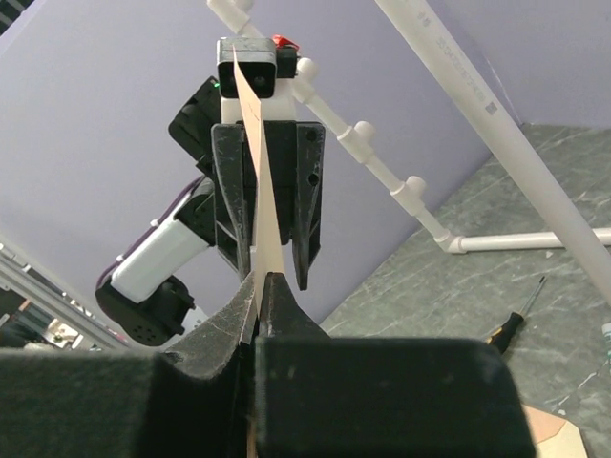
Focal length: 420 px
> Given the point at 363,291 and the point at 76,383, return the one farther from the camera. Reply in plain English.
I think the point at 363,291.
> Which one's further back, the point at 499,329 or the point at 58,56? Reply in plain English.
It's the point at 58,56.
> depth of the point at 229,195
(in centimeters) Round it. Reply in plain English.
I'd estimate 30 cm.
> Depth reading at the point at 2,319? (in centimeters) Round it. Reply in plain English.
That's 92 cm.
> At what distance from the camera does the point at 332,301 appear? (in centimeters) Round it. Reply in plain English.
The point at 332,301 sits about 101 cm away.
